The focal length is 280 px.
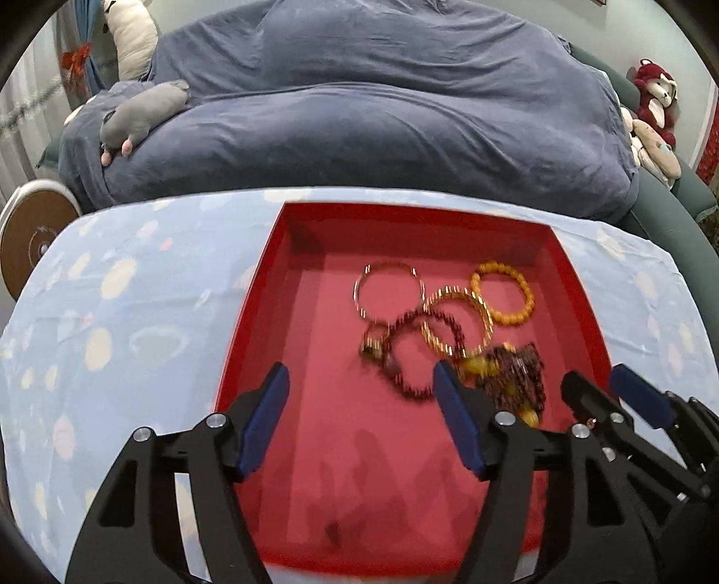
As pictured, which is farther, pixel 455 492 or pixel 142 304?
pixel 142 304

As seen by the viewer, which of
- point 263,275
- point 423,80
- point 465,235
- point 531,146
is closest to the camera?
point 263,275

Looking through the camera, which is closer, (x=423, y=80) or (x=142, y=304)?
(x=142, y=304)

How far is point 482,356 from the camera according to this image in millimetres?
177

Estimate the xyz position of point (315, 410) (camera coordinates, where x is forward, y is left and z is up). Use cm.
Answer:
(16.3, 2.8, -7.6)

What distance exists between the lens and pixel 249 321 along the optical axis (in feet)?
0.516

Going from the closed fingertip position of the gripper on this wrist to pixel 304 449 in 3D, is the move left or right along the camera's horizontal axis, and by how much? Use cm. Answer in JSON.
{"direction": "left", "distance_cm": 3.3}

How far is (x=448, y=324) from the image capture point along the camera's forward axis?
18.9 cm

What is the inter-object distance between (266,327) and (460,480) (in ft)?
0.538

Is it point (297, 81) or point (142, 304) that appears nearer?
point (142, 304)

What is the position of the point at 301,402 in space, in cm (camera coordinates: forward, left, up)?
(16.7, 3.7, -7.2)

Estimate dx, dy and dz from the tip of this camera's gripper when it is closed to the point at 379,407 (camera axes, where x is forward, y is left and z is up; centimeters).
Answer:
(3.5, -1.3, -3.9)

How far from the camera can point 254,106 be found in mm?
701

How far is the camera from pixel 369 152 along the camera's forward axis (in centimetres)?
63.2

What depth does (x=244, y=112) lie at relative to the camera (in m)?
0.671

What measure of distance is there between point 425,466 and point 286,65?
1.208 m

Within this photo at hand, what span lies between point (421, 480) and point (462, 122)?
30.89 inches

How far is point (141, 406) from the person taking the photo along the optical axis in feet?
0.499

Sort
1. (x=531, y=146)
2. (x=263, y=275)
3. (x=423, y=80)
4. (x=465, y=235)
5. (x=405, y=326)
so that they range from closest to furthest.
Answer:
(x=263, y=275), (x=405, y=326), (x=465, y=235), (x=531, y=146), (x=423, y=80)

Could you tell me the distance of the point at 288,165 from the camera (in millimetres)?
646

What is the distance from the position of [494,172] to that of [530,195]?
139 mm

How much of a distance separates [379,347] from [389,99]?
76.3 centimetres

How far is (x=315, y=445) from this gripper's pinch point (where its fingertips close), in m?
0.068

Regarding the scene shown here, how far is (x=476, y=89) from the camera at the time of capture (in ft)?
2.438

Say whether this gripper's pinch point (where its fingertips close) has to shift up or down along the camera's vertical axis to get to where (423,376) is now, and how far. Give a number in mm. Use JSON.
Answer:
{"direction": "down", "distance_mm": 23}

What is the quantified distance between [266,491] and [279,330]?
114 millimetres

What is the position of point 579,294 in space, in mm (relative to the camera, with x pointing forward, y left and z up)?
(165, -172, -2)
